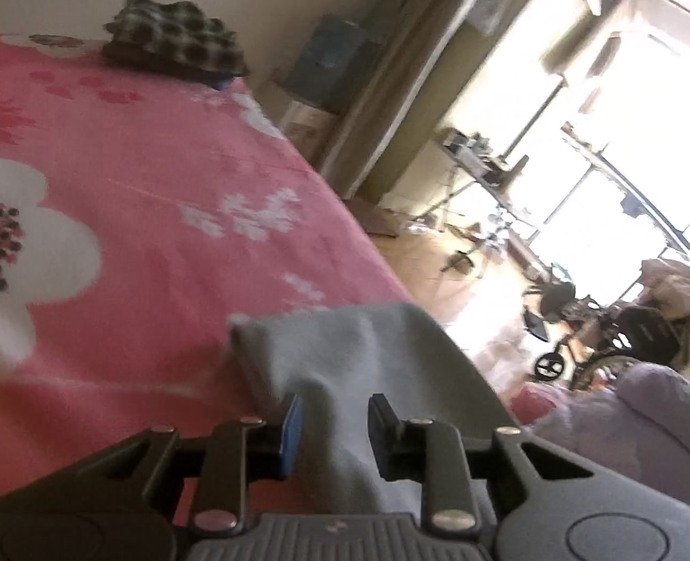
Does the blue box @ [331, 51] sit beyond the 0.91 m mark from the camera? yes
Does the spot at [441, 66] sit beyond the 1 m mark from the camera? yes
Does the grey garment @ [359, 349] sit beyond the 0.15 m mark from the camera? yes
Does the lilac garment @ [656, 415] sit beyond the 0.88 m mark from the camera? no
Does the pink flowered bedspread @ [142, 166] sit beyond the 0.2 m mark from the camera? yes
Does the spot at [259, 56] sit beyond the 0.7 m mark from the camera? yes
